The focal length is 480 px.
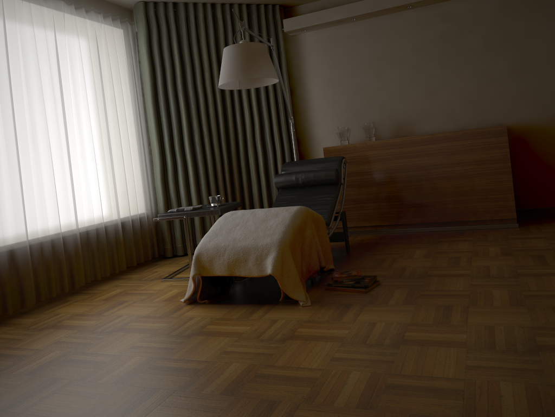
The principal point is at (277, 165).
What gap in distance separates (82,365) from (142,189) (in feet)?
7.75

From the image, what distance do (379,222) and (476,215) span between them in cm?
87

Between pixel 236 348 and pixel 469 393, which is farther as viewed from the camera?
pixel 236 348

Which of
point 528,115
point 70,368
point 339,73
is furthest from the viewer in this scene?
point 339,73

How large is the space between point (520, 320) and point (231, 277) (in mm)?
1786

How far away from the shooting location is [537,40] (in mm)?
4392

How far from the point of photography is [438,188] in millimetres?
4391

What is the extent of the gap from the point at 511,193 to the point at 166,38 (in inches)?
137

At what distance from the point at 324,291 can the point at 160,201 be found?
7.33 feet

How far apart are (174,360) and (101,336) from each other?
0.66 m

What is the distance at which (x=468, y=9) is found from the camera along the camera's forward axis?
15.1 ft

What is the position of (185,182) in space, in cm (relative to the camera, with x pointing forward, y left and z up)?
(467, 90, -16)

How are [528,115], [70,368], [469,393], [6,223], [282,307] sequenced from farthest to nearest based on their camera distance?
[528,115], [6,223], [282,307], [70,368], [469,393]

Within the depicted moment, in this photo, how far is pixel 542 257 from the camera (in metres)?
3.13

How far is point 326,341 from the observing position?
2.16 metres

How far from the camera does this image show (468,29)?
4613mm

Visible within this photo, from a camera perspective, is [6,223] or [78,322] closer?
[78,322]

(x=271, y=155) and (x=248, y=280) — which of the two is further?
(x=271, y=155)

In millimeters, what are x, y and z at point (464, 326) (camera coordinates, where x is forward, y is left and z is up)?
(2157, -841, -723)

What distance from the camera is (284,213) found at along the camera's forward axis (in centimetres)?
308

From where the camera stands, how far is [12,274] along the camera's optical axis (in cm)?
322

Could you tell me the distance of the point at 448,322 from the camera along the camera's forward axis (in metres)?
2.22

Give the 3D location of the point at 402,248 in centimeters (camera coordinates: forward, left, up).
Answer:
(386, -101, -67)
